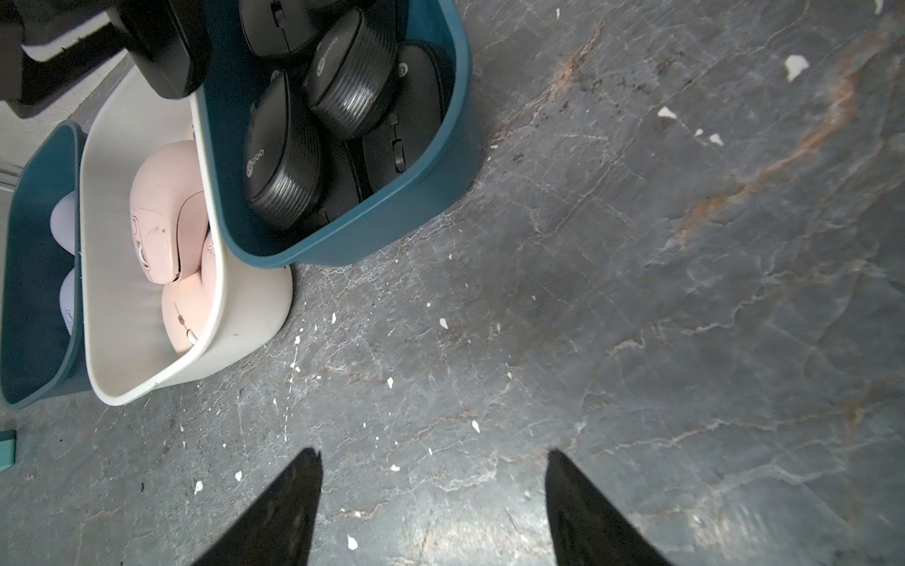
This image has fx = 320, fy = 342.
Figure out if the end effector must move up or down in its own image frame to point at the black mouse seen at (284, 154). Return JSON. -> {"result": "up"}
How far in the gripper's pointing direction does the teal bin seen at (450, 178) lie beyond the fingertips in cm? Return JSON. -> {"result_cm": 10}
Measure how far the white bin seen at (136, 364) is from the gripper's fingertips. Report lengths in cm. Return JSON. -> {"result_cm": 28}
